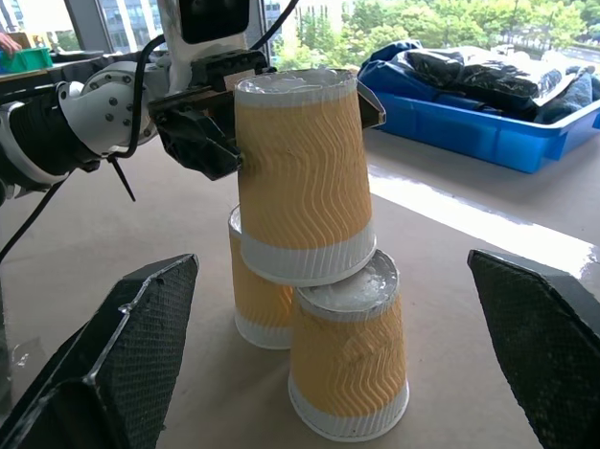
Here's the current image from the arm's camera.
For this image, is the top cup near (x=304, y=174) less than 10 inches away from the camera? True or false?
True

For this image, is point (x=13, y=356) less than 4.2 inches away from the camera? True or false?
False

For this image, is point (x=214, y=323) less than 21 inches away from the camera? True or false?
True

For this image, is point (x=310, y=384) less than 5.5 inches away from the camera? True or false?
False

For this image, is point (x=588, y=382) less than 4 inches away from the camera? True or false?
True

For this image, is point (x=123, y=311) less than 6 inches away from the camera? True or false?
True

